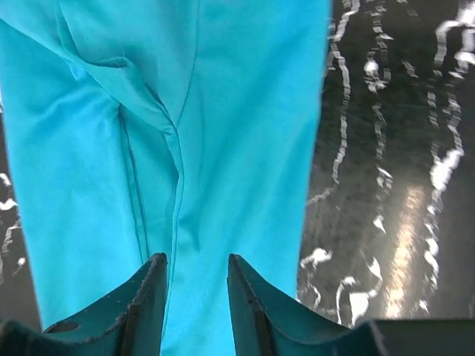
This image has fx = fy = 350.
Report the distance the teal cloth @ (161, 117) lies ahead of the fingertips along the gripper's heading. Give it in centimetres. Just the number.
11
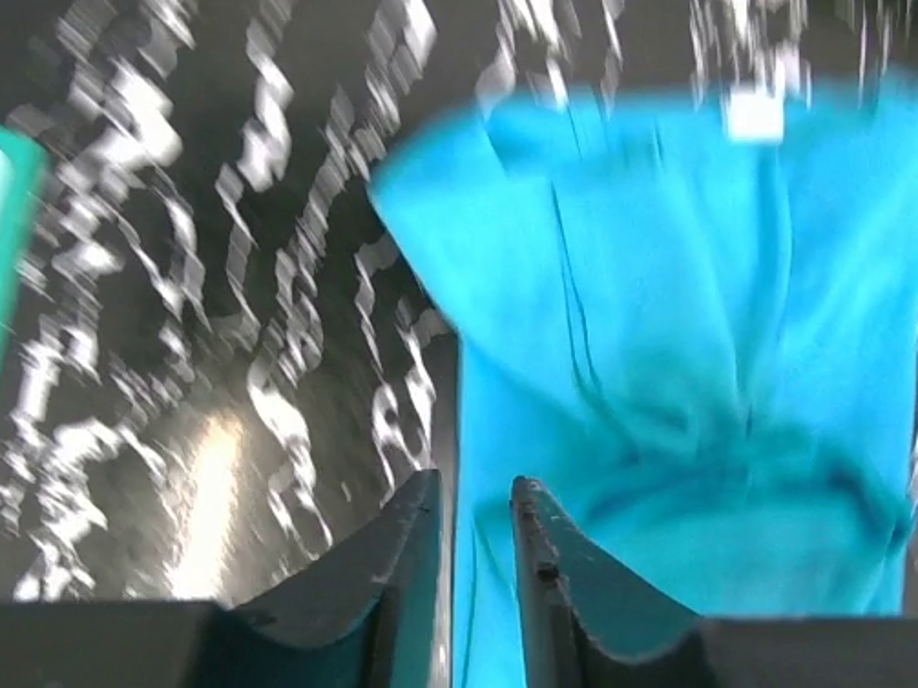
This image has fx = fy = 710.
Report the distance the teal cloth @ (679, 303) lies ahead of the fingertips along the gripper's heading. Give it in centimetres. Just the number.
16
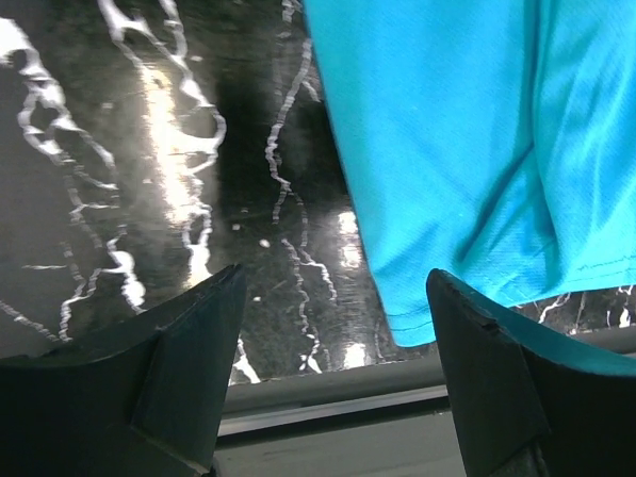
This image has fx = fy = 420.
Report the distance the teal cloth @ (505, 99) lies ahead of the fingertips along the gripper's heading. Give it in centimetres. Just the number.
8
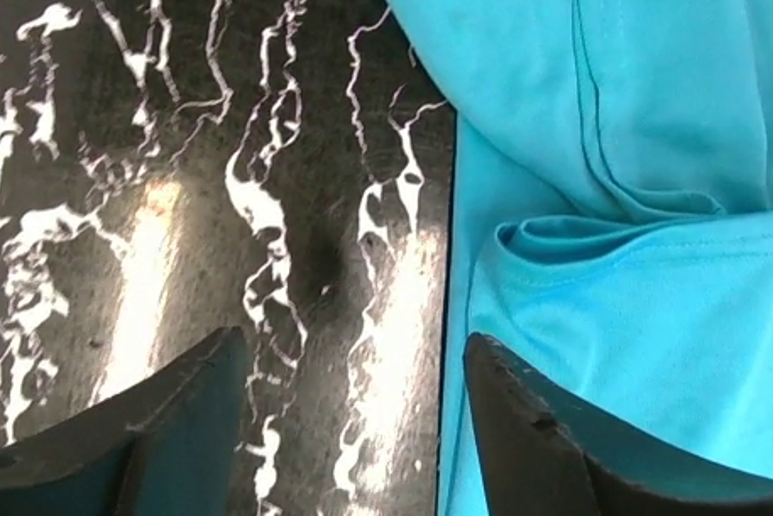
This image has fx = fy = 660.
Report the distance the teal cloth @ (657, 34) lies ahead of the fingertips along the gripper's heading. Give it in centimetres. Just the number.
15
